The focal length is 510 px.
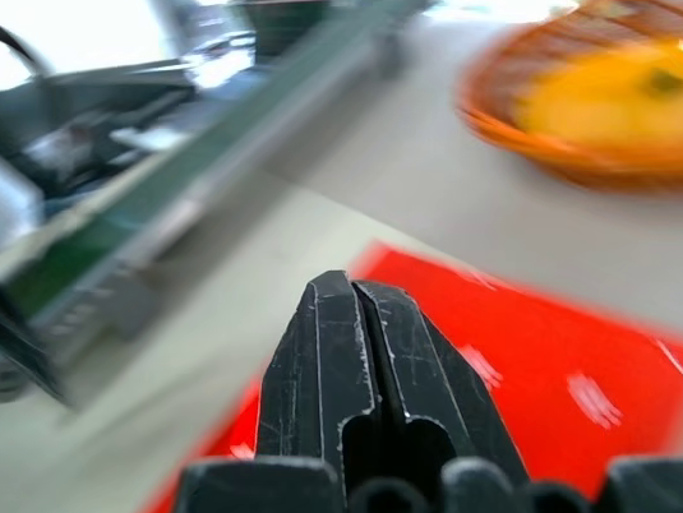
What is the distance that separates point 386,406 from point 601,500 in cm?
2.6

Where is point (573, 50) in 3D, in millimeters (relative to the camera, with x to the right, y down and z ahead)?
(203, -180, 454)

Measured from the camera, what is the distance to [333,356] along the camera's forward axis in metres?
0.067

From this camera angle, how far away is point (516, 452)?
62mm

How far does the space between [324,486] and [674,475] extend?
39 millimetres

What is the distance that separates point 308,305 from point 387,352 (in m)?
0.015

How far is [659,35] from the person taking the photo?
0.419 m

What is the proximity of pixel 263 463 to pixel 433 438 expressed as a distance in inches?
0.82

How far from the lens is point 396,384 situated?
0.066 m

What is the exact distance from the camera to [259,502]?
5.1cm

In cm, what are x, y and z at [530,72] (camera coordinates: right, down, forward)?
(16.8, -16.5, 46.3)

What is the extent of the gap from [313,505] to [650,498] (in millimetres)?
36

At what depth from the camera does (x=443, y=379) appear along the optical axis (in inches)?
2.64

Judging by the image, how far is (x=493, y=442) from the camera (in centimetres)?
6.1

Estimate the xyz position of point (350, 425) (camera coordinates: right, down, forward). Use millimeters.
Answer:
(1, 20, 60)

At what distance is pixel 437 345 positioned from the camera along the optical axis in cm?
7.3

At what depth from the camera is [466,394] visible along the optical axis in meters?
0.066
